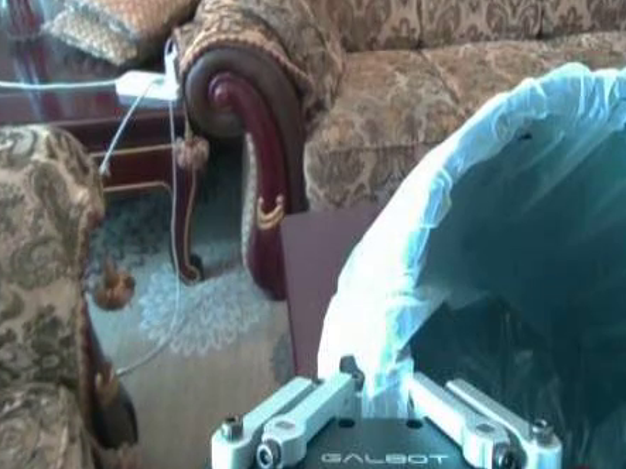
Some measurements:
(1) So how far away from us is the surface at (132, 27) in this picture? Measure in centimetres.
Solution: 145.5
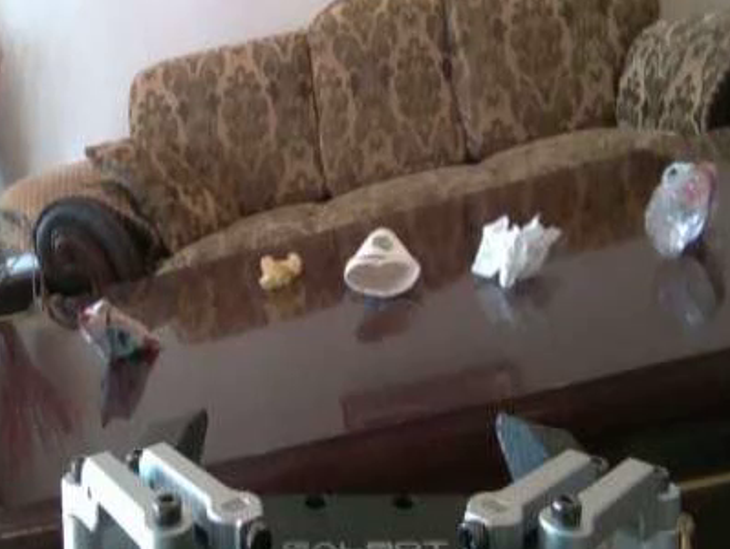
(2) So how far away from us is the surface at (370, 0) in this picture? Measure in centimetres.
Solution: 227.1
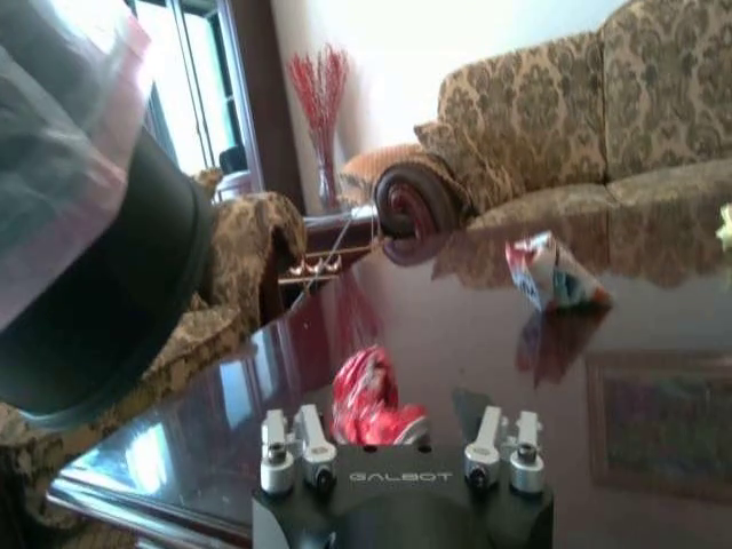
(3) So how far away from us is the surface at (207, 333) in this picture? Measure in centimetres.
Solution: 94.7
